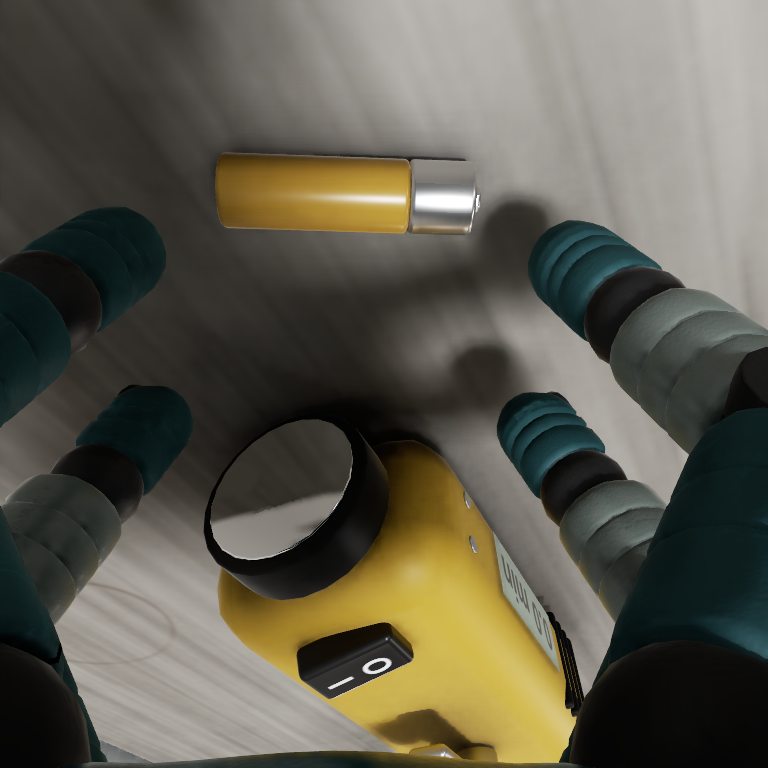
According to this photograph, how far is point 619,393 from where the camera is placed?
179mm

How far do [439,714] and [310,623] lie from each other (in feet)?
0.223

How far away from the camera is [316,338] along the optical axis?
0.163 meters

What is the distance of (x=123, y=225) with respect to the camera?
0.346 feet

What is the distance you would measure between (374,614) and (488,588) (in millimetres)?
34

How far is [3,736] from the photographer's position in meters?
0.041

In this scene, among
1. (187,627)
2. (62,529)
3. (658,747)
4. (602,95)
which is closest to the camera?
(658,747)

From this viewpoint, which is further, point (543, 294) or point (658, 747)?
point (543, 294)

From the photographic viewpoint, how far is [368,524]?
0.499 ft

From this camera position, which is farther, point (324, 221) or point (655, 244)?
point (655, 244)

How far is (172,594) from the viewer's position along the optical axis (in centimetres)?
24.7

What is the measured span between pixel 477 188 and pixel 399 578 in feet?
0.289

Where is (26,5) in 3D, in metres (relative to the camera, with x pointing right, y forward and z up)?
(-0.060, 0.111, 0.063)

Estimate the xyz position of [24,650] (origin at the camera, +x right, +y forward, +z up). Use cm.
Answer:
(-2.8, 5.2, -2.1)

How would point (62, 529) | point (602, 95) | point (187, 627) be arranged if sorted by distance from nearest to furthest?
1. point (62, 529)
2. point (602, 95)
3. point (187, 627)

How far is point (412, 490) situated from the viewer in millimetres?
164

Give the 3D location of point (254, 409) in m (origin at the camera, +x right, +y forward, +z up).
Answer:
(-0.035, 0.180, -0.007)

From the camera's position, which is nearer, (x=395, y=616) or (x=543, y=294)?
(x=543, y=294)

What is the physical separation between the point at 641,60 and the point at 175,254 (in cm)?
10.0

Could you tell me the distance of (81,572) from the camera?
4.08 inches

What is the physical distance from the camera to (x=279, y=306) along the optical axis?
156mm

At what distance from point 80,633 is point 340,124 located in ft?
0.767

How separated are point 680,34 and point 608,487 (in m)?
0.081
